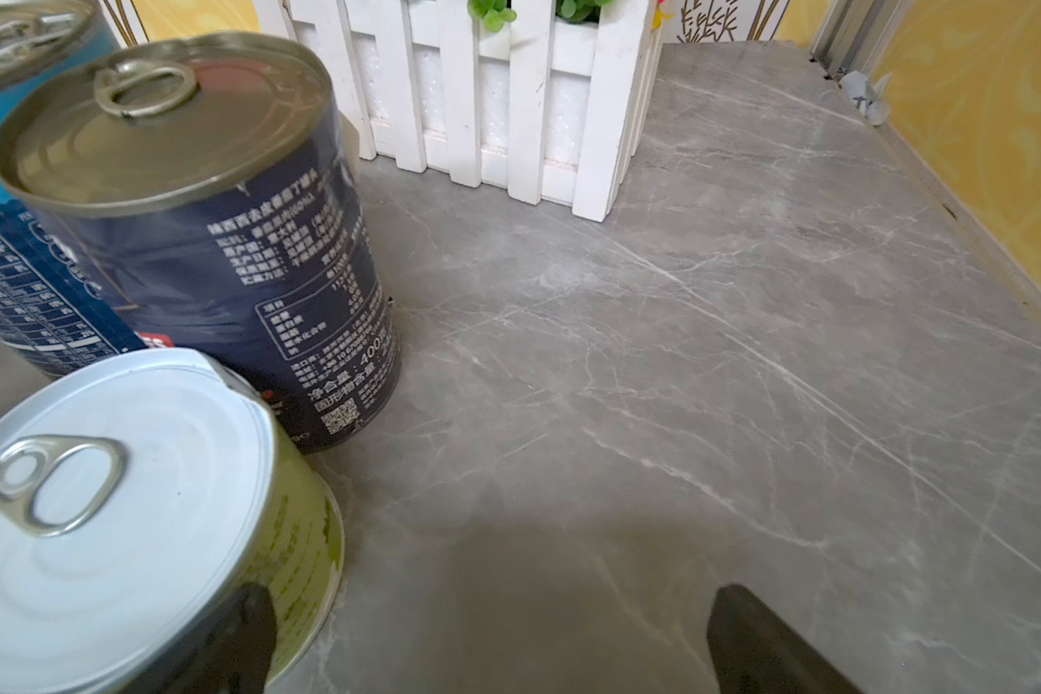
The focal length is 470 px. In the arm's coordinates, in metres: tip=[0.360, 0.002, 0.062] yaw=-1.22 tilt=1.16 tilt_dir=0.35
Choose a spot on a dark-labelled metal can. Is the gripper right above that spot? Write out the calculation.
Dark-labelled metal can: pixel (173, 157)
Where the gripper would land: (485, 656)
Offset right in the picture ≈ -0.068 m
Offset up in the picture ≈ 0.072 m
Picture right, in the arm's axes = (cos(yaw), sin(yaw)) = (cos(-1.22), sin(-1.22)) = (0.344, -0.939)
Picture up, in the arm's axes = (-sin(yaw), cos(yaw)) = (0.939, 0.344)
Move = offset right × picture right + offset up × picture up = -0.068 × (0.344, -0.939) + 0.072 × (0.939, 0.344) = (0.044, 0.089) m
New position = tip + move = (0.360, 0.002) + (0.044, 0.089) = (0.404, 0.091) m
Length of the move = √(0.044² + 0.089²) = 0.099 m
Lined up (within 0.02 m)? 0.099 ≥ 0.02, so no
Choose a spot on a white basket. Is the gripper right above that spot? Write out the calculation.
White basket: pixel (458, 99)
Where the gripper would land: (485, 656)
Offset right in the picture ≈ -0.013 m
Offset up in the picture ≈ 0.220 m
Picture right, in the arm's axes = (cos(yaw), sin(yaw)) = (cos(-1.22), sin(-1.22)) = (0.344, -0.939)
Picture up, in the arm's axes = (-sin(yaw), cos(yaw)) = (0.939, 0.344)
Move = offset right × picture right + offset up × picture up = -0.013 × (0.344, -0.939) + 0.220 × (0.939, 0.344) = (0.202, 0.088) m
New position = tip + move = (0.360, 0.002) + (0.202, 0.088) = (0.562, 0.090) m
Length of the move = √(0.202² + 0.088²) = 0.220 m
Lined up (within 0.02 m)? 0.220 ≥ 0.02, so no
